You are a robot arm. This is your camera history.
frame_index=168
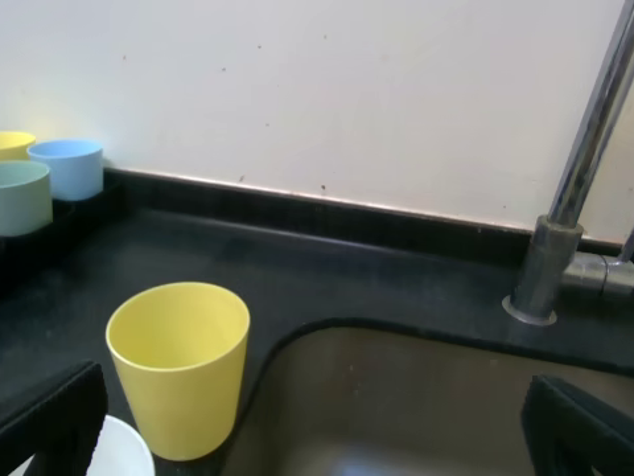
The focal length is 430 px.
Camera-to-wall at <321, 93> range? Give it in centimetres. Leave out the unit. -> 45.7
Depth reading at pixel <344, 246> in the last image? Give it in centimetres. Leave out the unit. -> 49.4
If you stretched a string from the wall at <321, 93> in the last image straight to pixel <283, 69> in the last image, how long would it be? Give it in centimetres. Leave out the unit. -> 4.7
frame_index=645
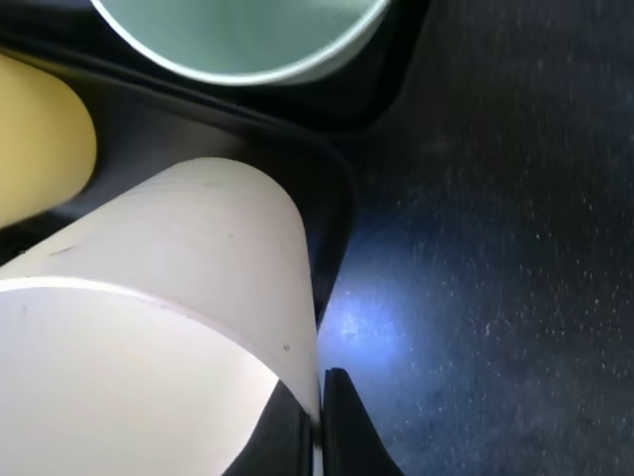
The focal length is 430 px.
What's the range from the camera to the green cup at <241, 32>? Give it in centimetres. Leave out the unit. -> 16.0
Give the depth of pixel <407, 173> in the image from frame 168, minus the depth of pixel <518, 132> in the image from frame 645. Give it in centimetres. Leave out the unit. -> 31.6
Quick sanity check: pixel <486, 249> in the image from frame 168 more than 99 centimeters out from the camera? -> No.
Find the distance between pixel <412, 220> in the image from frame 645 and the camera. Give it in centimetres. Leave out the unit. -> 17.0
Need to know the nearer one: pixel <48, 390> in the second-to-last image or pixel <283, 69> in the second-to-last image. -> pixel <48, 390> in the second-to-last image
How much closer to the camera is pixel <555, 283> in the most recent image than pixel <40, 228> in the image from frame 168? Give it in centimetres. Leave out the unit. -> 24.1
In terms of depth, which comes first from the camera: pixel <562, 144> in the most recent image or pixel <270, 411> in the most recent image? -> pixel <270, 411> in the most recent image
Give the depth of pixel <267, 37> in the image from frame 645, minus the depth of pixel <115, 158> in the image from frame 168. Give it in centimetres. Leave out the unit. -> -37.5
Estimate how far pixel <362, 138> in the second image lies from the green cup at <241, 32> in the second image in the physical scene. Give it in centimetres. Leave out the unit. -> 5.9
